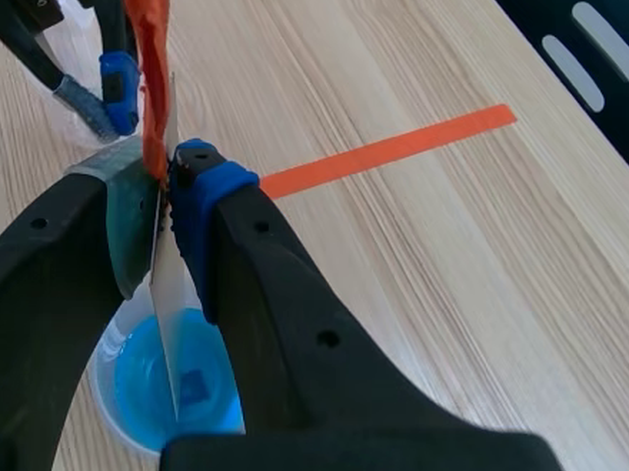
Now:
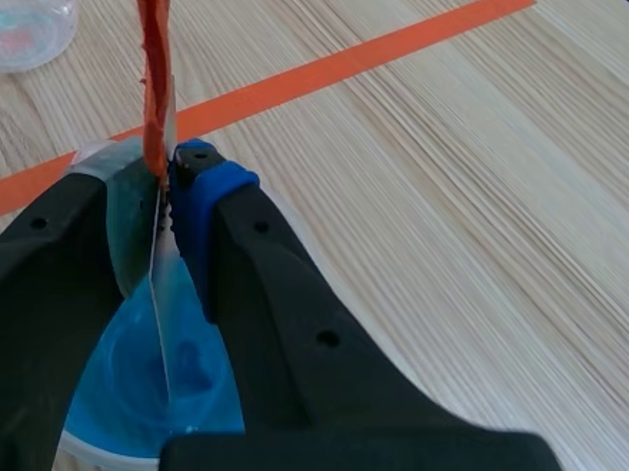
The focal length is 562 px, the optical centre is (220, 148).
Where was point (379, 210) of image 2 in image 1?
[346, 289]
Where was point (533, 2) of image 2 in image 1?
[514, 120]
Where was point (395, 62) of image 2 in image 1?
[386, 166]
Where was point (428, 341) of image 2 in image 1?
hidden
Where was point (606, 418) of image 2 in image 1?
hidden
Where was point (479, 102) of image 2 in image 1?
[443, 208]
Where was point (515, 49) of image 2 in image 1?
[486, 163]
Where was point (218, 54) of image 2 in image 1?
[250, 145]
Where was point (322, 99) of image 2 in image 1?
[322, 193]
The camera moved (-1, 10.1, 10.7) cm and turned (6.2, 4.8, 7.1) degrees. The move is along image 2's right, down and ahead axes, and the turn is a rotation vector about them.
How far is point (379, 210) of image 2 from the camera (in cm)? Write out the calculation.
In image 1: (346, 289)
Lens distortion: small
Corrected for the turn = (346, 289) rotated by (-6.2, -4.8, -7.1) degrees = (321, 338)
Shift in y = 338 − 210 = 128 px
Pixels from centre = 338 − 148 = 190 px
Depth = (focal length × move down − pixels from centre × move ahead) / shift = (562 × 10.1 − 190 × 10.7) / 128 = (5676.2 − 2033) / 128 = 3643.2 / 128 = 28.5 cm
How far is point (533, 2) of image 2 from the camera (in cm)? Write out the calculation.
In image 1: (514, 120)
Lens distortion: small
Corrected for the turn = (514, 120) rotated by (-6.2, -4.8, -7.1) degrees = (454, 149)
Shift in y = 149 − 2 = 147 px
Pixels from centre = 149 − 148 = 1 px
Depth = (focal length × move down − pixels from centre × move ahead) / shift = (562 × 10.1 − 1 × 10.7) / 147 = (5676.2 − 10.7) / 147 = 5665.5 / 147 = 38.5 cm
